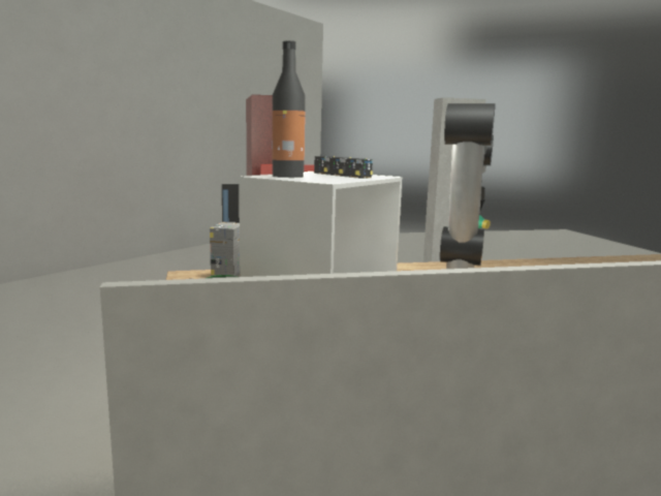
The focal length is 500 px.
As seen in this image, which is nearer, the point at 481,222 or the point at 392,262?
the point at 392,262

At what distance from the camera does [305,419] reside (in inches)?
26.96

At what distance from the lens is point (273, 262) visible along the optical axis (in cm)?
113.5

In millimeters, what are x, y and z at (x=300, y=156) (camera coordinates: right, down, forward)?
(-71, -211, 1154)

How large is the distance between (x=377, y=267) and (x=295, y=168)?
1.177 ft

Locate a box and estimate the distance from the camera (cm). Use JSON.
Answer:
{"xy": [224, 249], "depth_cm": 132.4}

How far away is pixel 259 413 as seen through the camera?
0.666 metres

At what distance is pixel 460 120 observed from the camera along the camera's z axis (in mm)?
1188

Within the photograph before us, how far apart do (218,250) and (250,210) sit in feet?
0.761

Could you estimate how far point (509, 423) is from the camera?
773 millimetres

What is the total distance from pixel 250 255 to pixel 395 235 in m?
0.376

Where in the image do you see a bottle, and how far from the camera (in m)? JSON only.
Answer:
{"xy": [288, 119], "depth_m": 1.123}

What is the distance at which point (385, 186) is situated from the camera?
1283 mm

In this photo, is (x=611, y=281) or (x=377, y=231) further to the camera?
(x=377, y=231)

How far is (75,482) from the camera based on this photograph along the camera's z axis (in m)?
1.583

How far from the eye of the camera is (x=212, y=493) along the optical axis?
2.210 feet

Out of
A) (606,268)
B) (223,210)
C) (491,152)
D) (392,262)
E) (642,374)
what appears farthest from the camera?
(223,210)

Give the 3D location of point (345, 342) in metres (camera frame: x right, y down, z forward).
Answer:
(0.020, 0.127, 0.675)

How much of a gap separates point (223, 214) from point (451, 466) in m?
2.082
